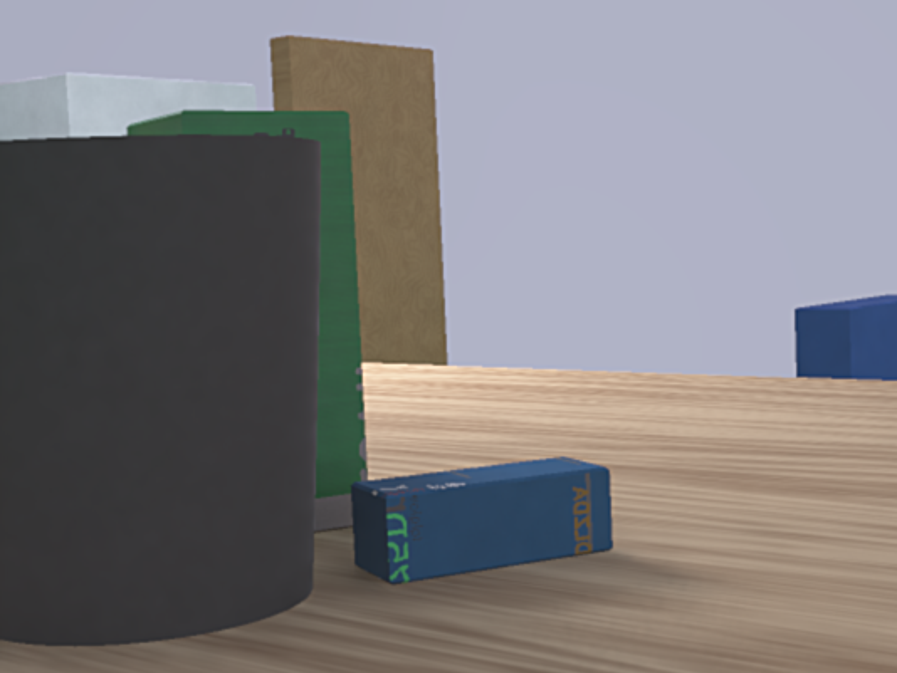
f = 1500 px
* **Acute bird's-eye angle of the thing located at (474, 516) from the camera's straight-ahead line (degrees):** 66
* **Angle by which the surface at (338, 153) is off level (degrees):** 90
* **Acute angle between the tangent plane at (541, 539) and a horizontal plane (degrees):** 90
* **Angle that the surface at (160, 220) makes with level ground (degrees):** 86
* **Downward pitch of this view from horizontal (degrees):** 4
